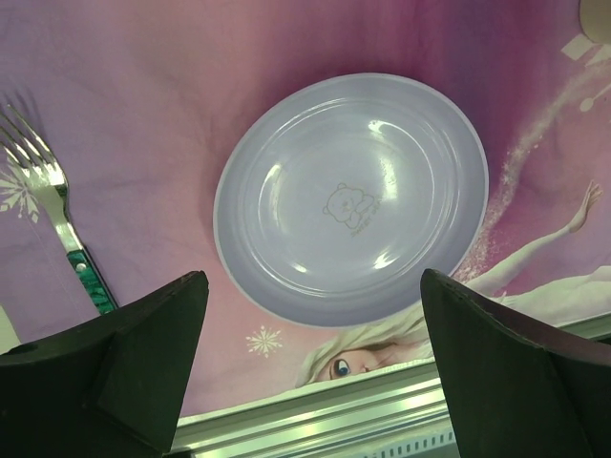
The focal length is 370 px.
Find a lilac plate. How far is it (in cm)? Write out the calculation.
Pixel: (351, 197)
Edge pixels: (241, 289), (459, 110)
Span in pixels = √((459 − 241)² + (289 − 110)²) = 282 px
Real span ≈ 19.6 cm
Distance = focal length × real span / span in pixels = 370 × 19.6 / 282 = 25.7 cm
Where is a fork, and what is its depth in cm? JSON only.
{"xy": [57, 215], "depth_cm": 25.1}
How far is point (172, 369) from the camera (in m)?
0.113
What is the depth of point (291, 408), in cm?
39.3
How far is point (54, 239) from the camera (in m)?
0.259
